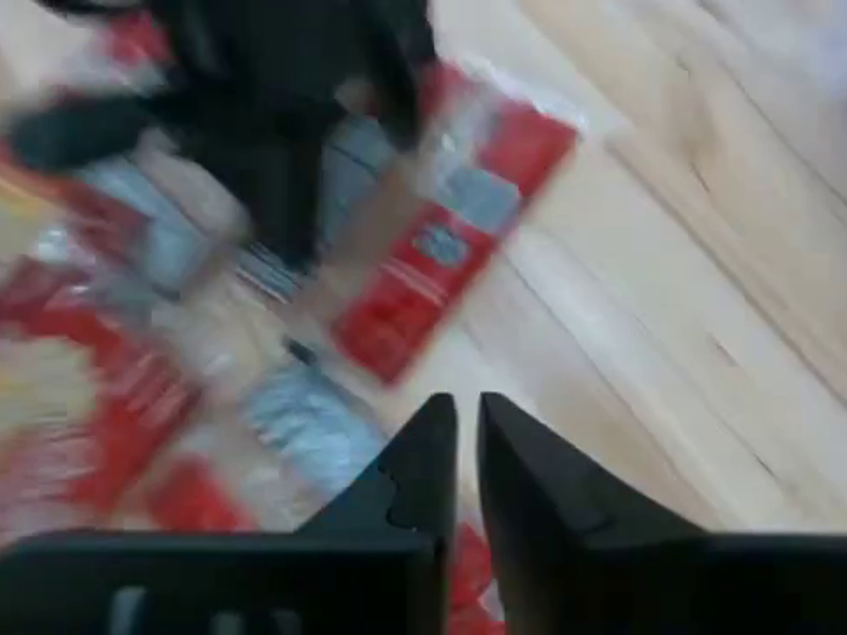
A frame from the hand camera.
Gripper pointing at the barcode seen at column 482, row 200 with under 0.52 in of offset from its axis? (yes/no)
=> no
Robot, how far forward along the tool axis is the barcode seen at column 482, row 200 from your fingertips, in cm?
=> 17.6 cm
